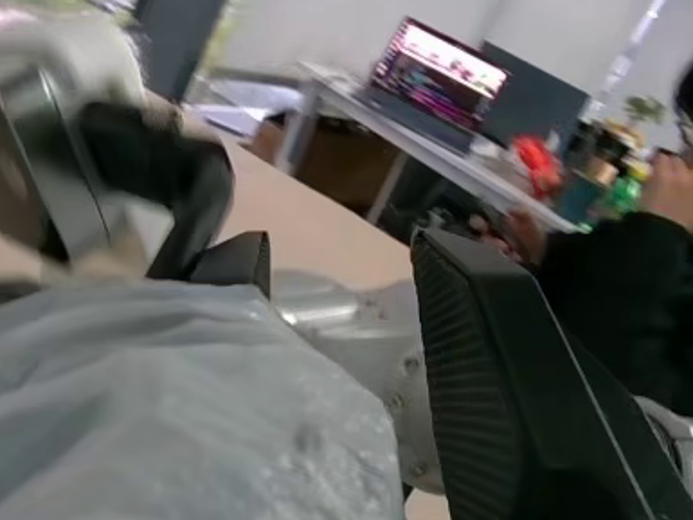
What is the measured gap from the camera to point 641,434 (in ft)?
0.22

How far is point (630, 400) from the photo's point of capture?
0.240 ft

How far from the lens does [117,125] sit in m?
0.17

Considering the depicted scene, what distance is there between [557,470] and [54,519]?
41 millimetres

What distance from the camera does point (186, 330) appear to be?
0.08 metres

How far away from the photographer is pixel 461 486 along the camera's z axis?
3.04 inches

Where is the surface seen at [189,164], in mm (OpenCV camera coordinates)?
(-37, -22, 162)

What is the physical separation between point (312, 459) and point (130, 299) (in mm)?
33

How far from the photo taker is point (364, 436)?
2.75 inches

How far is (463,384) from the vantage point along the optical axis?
8.0 centimetres

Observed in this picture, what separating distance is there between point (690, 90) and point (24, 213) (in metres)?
0.88

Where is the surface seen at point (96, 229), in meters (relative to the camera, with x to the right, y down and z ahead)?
(-0.066, -0.008, 0.180)

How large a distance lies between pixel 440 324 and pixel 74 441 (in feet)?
0.15

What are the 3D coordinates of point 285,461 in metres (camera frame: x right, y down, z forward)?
(-0.006, 0.018, 0.064)

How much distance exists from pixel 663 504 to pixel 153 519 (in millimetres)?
41

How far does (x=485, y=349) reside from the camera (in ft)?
0.25

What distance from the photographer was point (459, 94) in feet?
5.96
